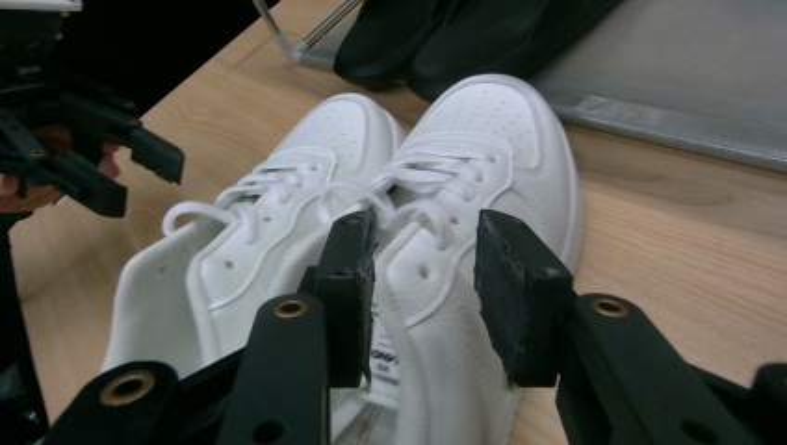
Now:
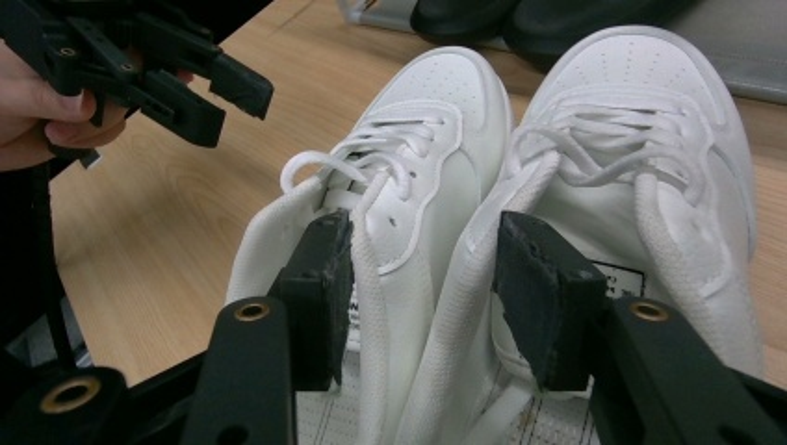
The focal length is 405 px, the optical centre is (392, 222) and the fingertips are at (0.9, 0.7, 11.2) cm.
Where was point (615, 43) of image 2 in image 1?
[472, 91]
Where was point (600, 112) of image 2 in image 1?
[427, 160]
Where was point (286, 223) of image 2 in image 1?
[162, 265]
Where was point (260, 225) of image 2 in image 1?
[133, 268]
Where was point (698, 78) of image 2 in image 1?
[530, 124]
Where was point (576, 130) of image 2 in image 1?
[398, 179]
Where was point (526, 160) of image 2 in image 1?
[337, 210]
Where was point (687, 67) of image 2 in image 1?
[523, 114]
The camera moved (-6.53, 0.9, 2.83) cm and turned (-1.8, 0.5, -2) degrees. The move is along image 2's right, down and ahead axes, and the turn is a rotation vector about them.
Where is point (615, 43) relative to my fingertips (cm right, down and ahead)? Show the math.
Same point in image 1: (472, 91)
Lens distortion: small
Corrected for the turn = (472, 91) rotated by (1.8, -0.5, 2) degrees = (474, 80)
Parallax in x = 474 - 615 = -141 px
Pixels from centre = 474 - 392 = 82 px
Depth = (focal length × move right - pixels from centre × move ahead) / parallax = (405 × (-6.53) - 82 × 2.83) / (-141) = (-2644.65 - 232.06) / (-141) = -2876.71 / (-141) = 20.4 cm
Right of the camera = (x - centre x) × depth / focal length = (615 - 392) × 20.4 / 405 = 11.2 cm
Down from the camera = (y - centre y) × depth / focal length = (43 - 222) × 20.4 / 405 = -9.0 cm
Offset = (right, down, depth) - fingertips = (11.2, -9.0, 20.4) - (0.9, 0.7, 11.2) = (10.3, -9.7, 9.2) cm
Between the fingers? no
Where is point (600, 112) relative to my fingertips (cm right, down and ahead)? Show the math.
Same point in image 1: (427, 160)
Lens distortion: small
Corrected for the turn = (427, 160) rotated by (1.8, -0.5, 2) degrees = (426, 148)
Parallax in x = 426 - 600 = -174 px
Pixels from centre = 426 - 392 = 34 px
Depth = (focal length × move right - pixels from centre × move ahead) / parallax = (405 × (-6.53) - 34 × 2.83) / (-174) = (-2644.65 - 96.22) / (-174) = -2740.87 / (-174) = 15.8 cm
Right of the camera = (x - centre x) × depth / focal length = (600 - 392) × 15.8 / 405 = 8.1 cm
Down from the camera = (y - centre y) × depth / focal length = (112 - 222) × 15.8 / 405 = -4.3 cm
Offset = (right, down, depth) - fingertips = (8.1, -4.3, 15.8) - (0.9, 0.7, 11.2) = (7.2, -5.0, 4.6) cm
Between the fingers? no
